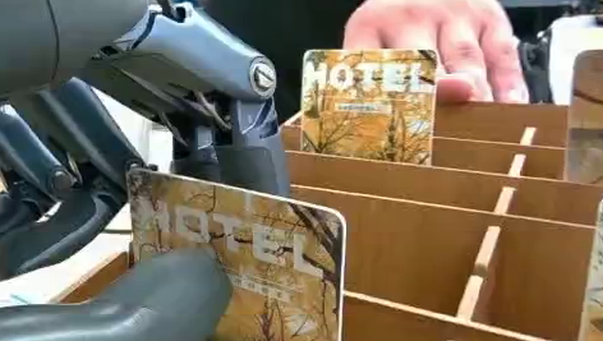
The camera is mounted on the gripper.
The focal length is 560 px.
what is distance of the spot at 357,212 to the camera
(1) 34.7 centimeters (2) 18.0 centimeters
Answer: (2) 18.0 centimeters
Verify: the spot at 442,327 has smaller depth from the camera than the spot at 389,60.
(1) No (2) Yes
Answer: (2) Yes
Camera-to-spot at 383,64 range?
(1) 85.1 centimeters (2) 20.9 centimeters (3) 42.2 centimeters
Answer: (2) 20.9 centimeters
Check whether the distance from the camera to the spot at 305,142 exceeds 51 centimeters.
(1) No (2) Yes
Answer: (1) No
